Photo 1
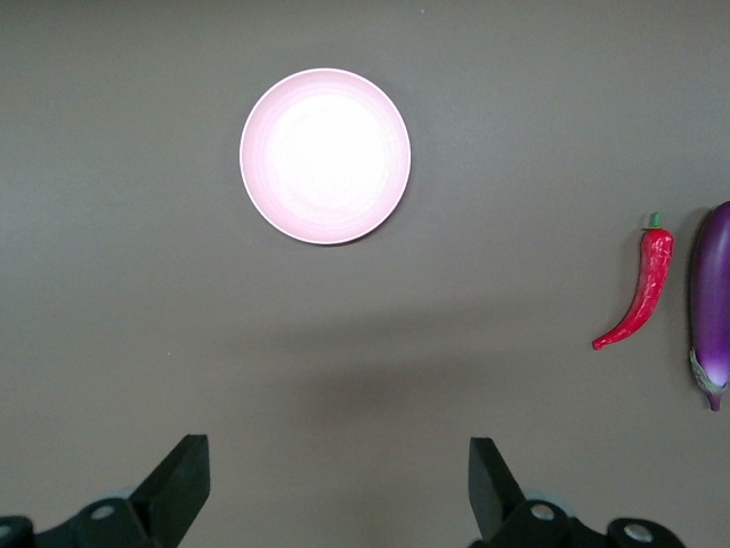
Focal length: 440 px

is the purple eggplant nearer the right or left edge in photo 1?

right

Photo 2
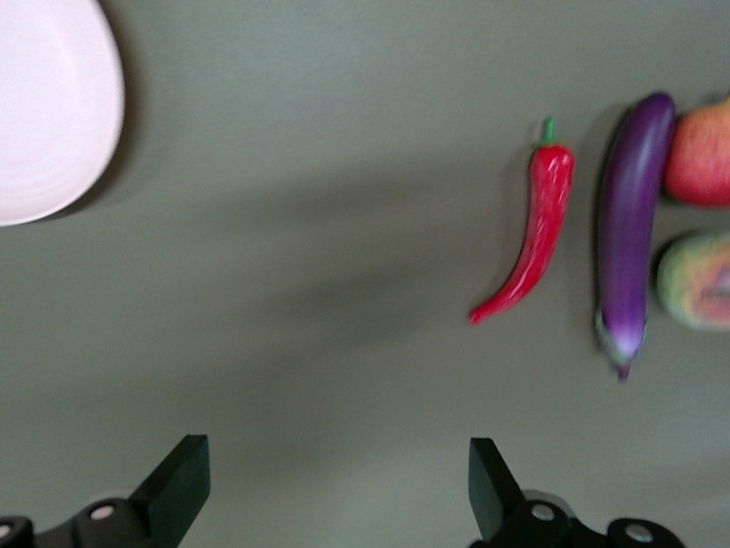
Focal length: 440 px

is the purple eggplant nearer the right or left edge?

right

